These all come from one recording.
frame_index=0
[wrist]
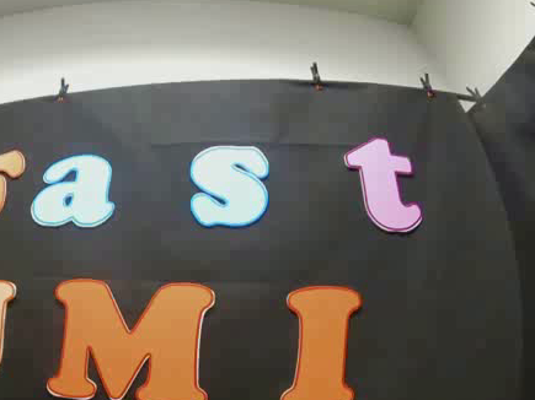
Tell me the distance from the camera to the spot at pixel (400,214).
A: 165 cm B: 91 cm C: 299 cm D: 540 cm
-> B: 91 cm
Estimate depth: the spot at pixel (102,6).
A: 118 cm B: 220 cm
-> B: 220 cm
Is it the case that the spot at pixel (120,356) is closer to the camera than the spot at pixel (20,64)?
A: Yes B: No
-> A: Yes
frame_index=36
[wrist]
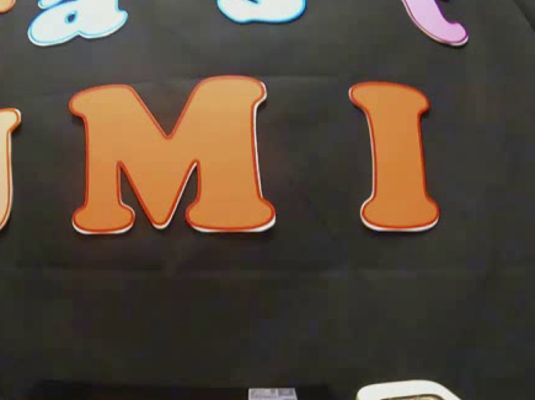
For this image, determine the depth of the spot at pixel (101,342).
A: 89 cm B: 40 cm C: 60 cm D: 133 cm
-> C: 60 cm
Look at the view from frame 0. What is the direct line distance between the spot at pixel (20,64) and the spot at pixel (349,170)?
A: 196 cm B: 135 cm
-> A: 196 cm
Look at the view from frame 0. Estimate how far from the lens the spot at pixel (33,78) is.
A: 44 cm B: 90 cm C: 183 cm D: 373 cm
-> C: 183 cm
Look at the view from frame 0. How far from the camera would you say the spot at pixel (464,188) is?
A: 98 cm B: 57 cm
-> A: 98 cm
